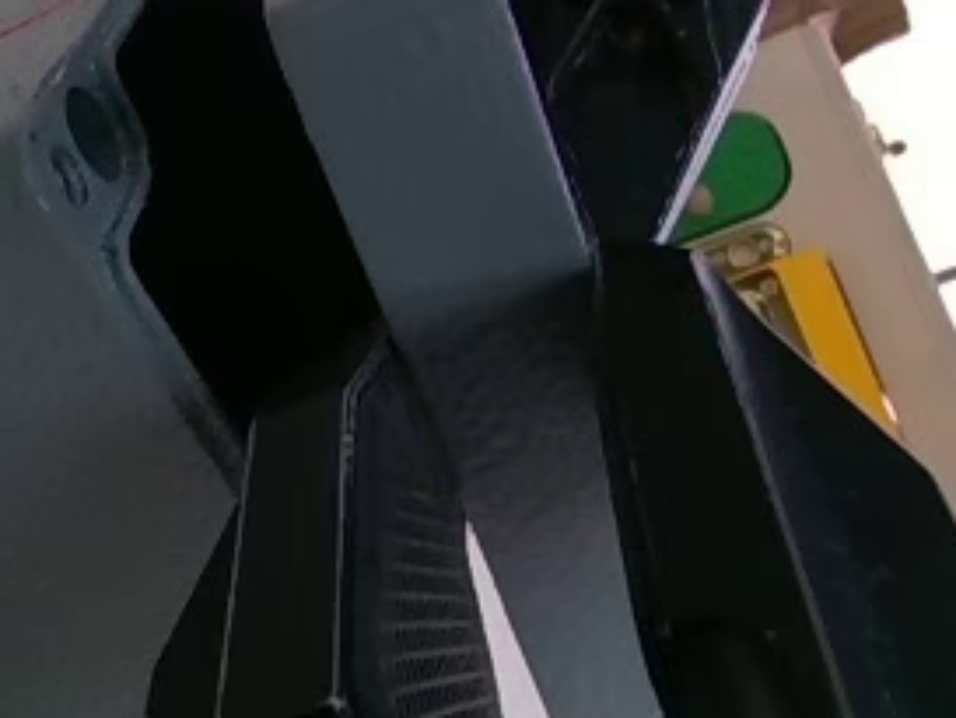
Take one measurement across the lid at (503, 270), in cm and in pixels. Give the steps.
Real size ≈ 1.5 cm
Edges: (385, 318), (587, 237)
Apparent size = √((587 - 385)² + (318 - 237)²) = 218 px
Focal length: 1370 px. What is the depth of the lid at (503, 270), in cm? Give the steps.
Depth = focal length · real size / apparent size = 1370 · 1.5 / 218 = 9.4 cm
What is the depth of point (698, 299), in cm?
8.1
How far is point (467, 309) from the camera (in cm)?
9.3
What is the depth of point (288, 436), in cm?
8.6
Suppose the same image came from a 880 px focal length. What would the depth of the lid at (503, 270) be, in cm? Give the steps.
Depth = focal length · real size / apparent size = 880 · 1.5 / 218 = 6.1 cm
